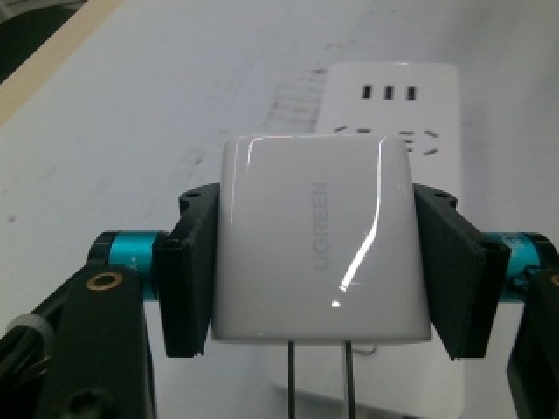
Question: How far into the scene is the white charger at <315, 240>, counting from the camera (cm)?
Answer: 8.8

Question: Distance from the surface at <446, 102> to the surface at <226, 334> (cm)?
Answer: 21.4

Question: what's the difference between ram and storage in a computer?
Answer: ram holds data temporarily while programs are running, and storage keeps files even when the power is off.

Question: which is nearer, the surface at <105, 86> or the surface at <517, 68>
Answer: surface at <517, 68>

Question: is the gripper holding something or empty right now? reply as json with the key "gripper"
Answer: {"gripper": "holding something"}

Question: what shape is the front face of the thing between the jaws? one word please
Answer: square

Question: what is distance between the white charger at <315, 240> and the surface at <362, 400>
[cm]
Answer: 10.6

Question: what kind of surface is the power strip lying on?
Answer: a whitish tabletop with some dark scuffs

